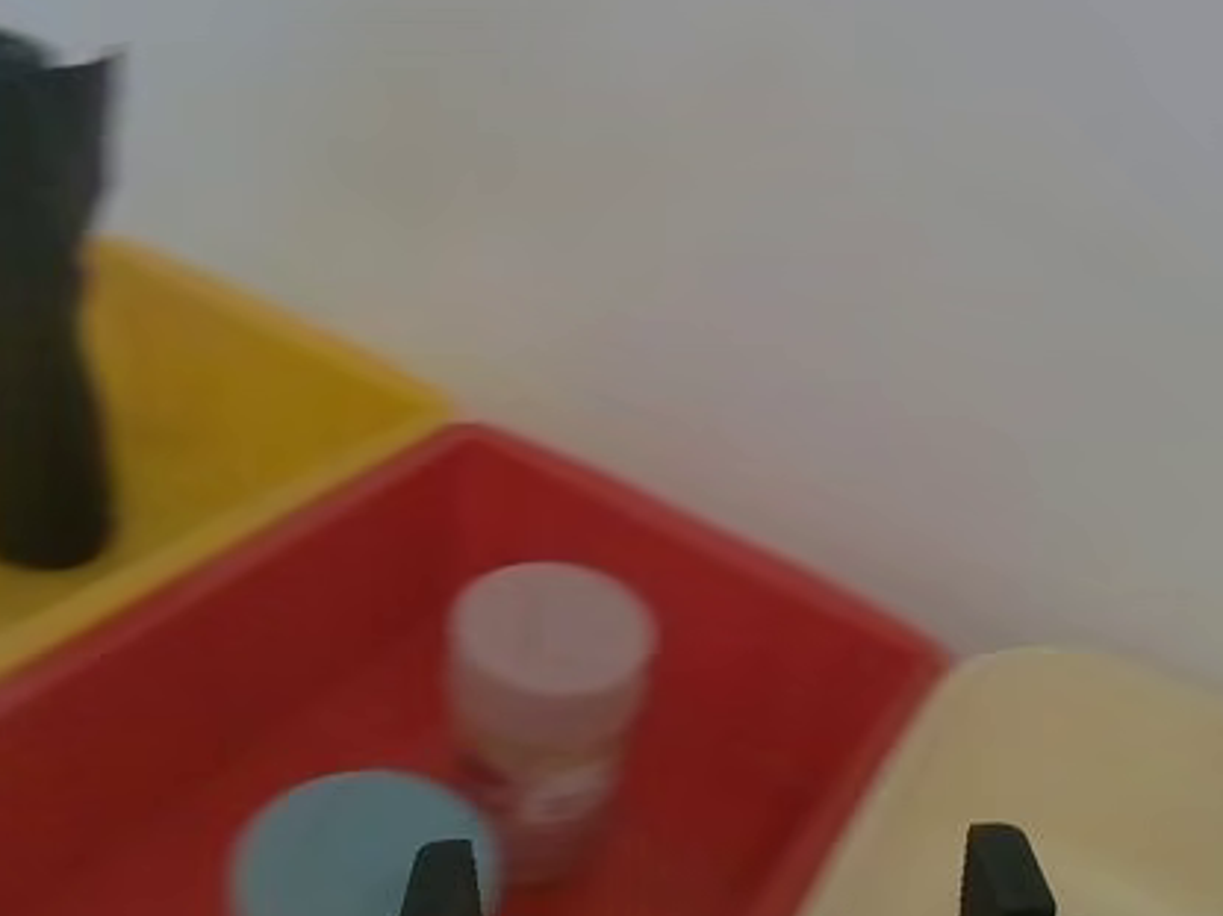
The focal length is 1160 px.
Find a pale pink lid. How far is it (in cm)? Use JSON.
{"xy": [552, 637], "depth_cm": 29.7}
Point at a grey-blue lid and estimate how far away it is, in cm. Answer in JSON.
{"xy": [322, 858], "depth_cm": 23.6}
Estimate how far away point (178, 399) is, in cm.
46.9
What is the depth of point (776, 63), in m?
0.351
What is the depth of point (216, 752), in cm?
34.9
